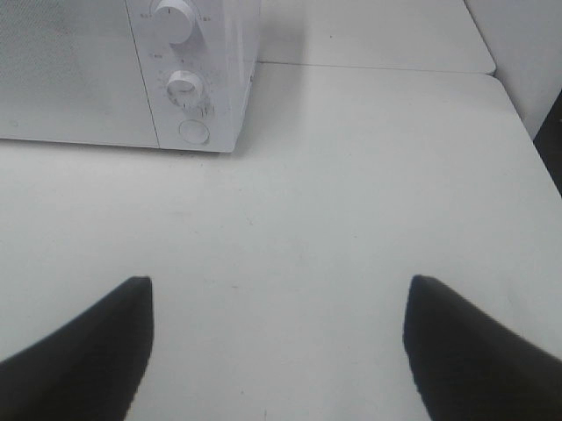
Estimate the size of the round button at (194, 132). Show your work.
Actual size ≈ 3.5 cm
Endpoints: (179, 132), (208, 132)
Apparent size = 208 - 179 = 29 px
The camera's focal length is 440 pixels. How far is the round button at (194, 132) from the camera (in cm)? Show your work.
Distance from the camera = focal length · actual size / apparent size = 440 · 3.5 / 29 = 53.1 cm
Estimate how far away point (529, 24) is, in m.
0.632
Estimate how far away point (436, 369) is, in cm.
10.3
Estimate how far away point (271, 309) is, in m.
0.413
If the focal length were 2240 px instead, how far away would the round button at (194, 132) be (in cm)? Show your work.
Distance from the camera = focal length · actual size / apparent size = 2240 · 3.5 / 29 = 270.3 cm
